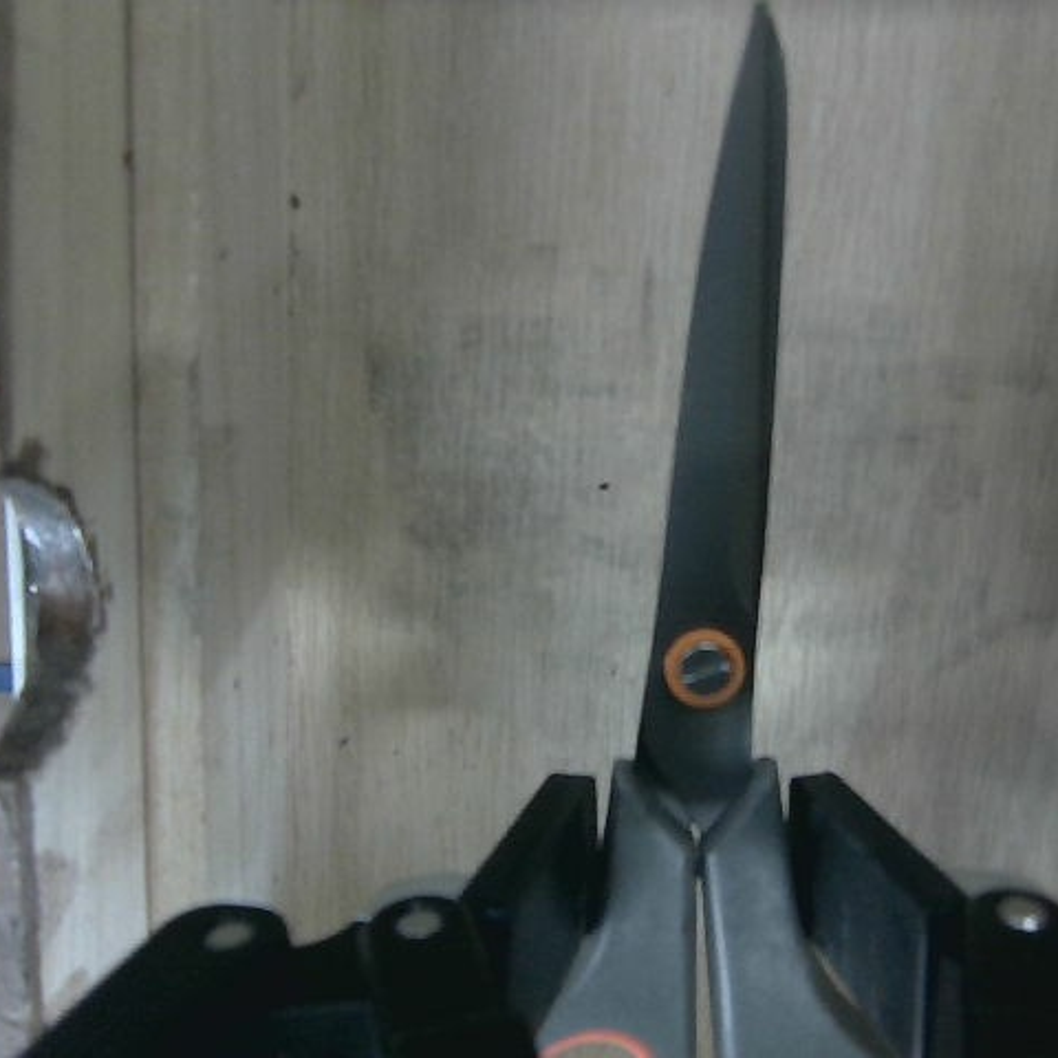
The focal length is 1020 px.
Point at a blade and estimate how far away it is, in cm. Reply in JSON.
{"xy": [695, 750], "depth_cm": 13.7}
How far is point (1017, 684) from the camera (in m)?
0.19
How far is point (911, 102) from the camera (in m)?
0.17
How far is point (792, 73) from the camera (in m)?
0.17
